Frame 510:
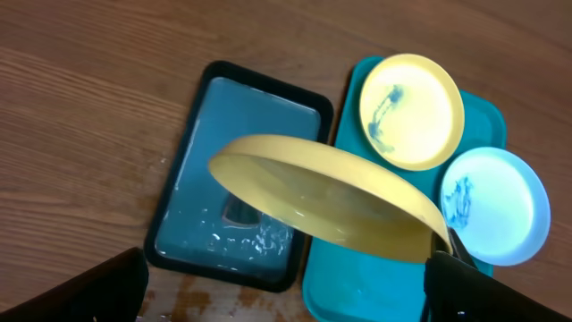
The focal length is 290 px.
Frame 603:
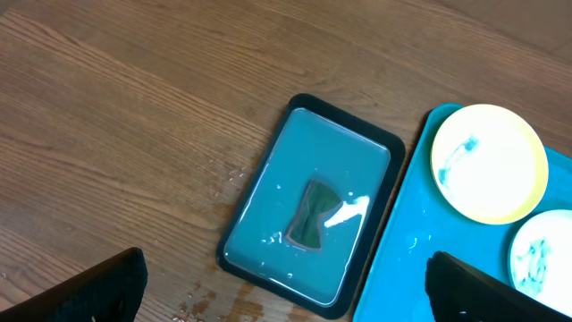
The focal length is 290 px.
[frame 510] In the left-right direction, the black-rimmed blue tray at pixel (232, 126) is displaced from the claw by 76 mm to the left.
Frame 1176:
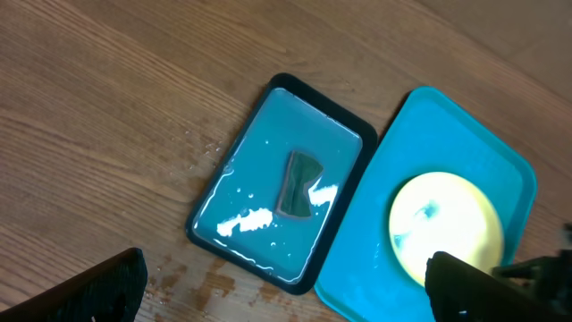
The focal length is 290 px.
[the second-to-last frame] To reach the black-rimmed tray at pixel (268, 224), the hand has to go left.
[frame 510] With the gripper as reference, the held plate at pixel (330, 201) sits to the right.
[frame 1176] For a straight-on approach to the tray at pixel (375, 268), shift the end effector 136 mm to the right and 269 mm down.
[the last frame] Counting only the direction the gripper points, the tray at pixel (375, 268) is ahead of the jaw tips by 256 mm.
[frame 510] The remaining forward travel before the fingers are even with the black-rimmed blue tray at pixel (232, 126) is 318 mm.
